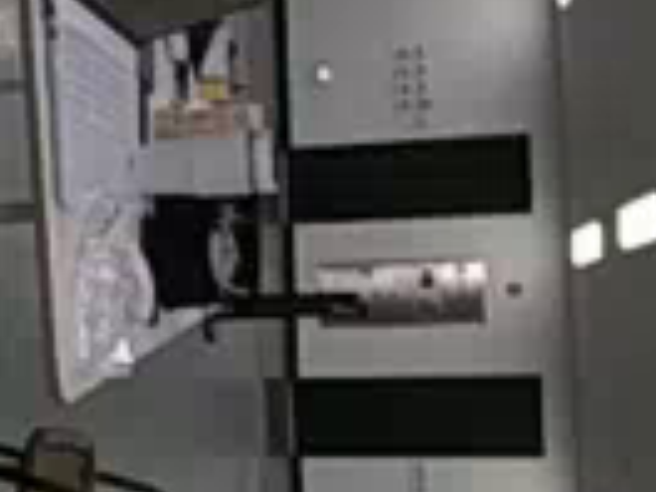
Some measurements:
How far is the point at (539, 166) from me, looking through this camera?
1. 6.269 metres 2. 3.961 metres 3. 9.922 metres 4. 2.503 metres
3
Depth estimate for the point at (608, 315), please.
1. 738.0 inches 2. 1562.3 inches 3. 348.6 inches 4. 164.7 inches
3
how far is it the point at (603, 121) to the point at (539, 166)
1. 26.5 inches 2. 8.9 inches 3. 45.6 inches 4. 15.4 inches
3
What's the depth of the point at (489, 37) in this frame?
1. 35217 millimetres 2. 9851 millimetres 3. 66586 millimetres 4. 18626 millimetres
2
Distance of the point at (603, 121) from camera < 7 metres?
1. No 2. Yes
1
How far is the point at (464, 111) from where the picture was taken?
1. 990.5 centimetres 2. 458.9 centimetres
1
